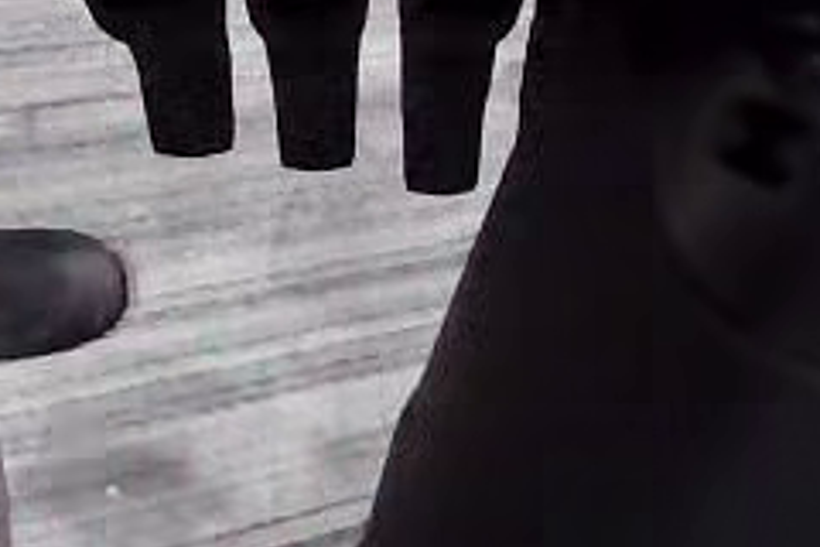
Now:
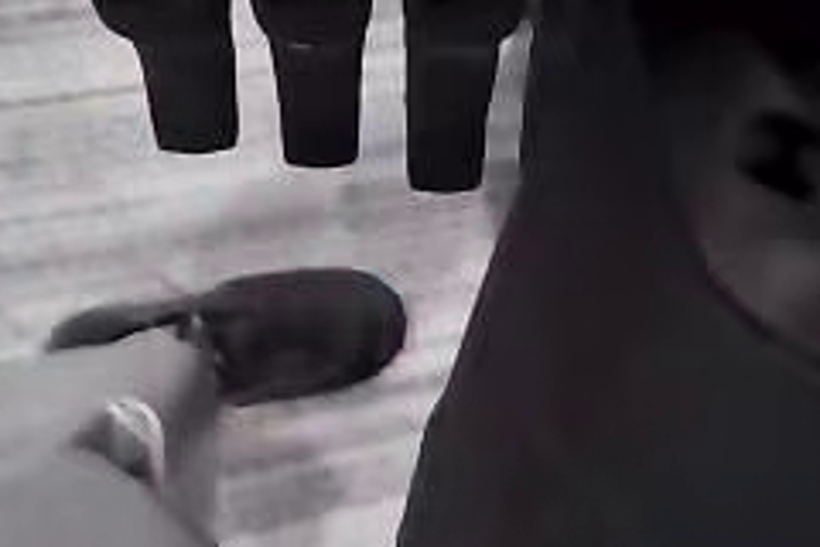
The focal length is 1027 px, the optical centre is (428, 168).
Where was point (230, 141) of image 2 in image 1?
on the gripper
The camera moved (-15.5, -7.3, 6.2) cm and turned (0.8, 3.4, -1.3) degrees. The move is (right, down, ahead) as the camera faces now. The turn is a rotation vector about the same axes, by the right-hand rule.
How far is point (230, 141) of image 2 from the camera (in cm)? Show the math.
Same point in image 1: it moves with the camera, so can't triangulate
Estimated depth ≈ 6.8 cm
